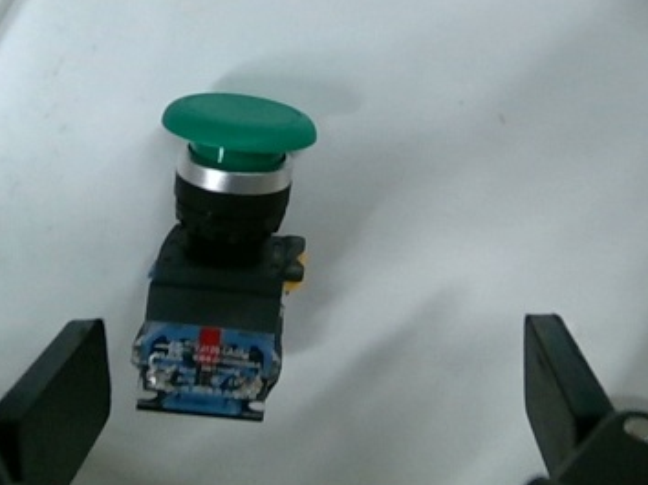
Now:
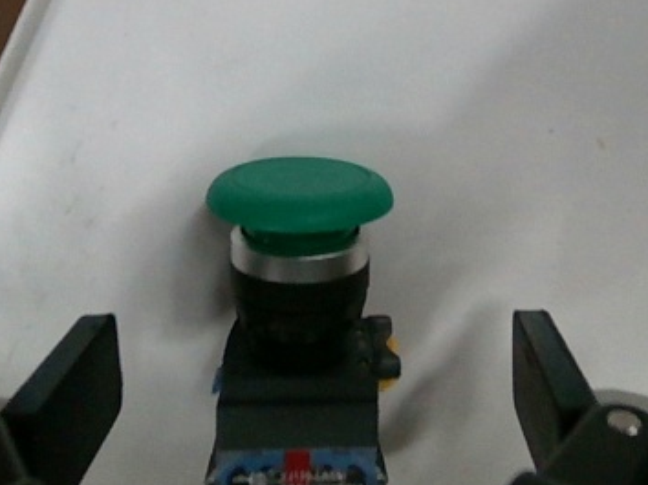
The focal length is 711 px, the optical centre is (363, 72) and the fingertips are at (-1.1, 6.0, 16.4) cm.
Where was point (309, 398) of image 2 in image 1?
[226, 288]
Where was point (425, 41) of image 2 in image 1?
[365, 13]
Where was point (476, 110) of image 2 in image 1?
[400, 76]
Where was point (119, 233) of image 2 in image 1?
[87, 138]
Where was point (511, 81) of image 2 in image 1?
[433, 56]
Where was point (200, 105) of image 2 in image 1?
[168, 40]
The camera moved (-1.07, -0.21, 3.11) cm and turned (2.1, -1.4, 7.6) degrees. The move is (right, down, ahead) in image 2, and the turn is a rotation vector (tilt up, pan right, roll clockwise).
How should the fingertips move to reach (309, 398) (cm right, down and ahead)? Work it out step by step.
In image 1: (226, 288)
Lens distortion: small
Corrected for the turn = (226, 288) rotated by (-2.1, 1.4, -7.6) degrees = (274, 331)
Disparity in y = 331 - 398 = -67 px
Pixels from centre = 331 - 72 = 259 px
Depth = (focal length × move down - pixels from centre × move ahead) / disparity = (711 × (-0.21) - 259 × 3.11) / (-67) = (-149.31 - 805.49) / (-67) = -954.8 / (-67) = 14.3 cm
Right of the camera = (x - centre x) × depth / focal length = (309 - 363) × 14.3 / 711 = -1.1 cm
Down from the camera = (y - centre y) × depth / focal length = (398 - 72) × 14.3 / 711 = 6.6 cm
Offset = (right, down, depth) - fingertips = (-1.1, 6.6, 14.3) - (-1.1, 6.0, 16.4) = (0.0, 0.6, -2.1) cm
Between the fingers? yes
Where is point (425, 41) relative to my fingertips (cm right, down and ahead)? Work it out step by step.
In image 1: (365, 13)
Lens distortion: small
Corrected for the turn = (365, 13) rotated by (-2.1, 1.4, -7.6) degrees = (376, 38)
Disparity in x = 376 - 425 = -49 px
Pixels from centre = 376 - 363 = 13 px
Depth = (focal length × move right - pixels from centre × move ahead) / disparity = (711 × (-1.07) - 13 × 3.11) / (-49) = (-760.77 - 40.43) / (-49) = -801.2 / (-49) = 16.4 cm
Right of the camera = (x - centre x) × depth / focal length = (425 - 363) × 16.4 / 711 = 1.4 cm
Down from the camera = (y - centre y) × depth / focal length = (41 - 72) × 16.4 / 711 = -0.7 cm
Offset = (right, down, depth) - fingertips = (1.4, -0.7, 16.4) - (-1.1, 6.0, 16.4) = (2.5, -6.7, 0.0) cm
Between the fingers? no
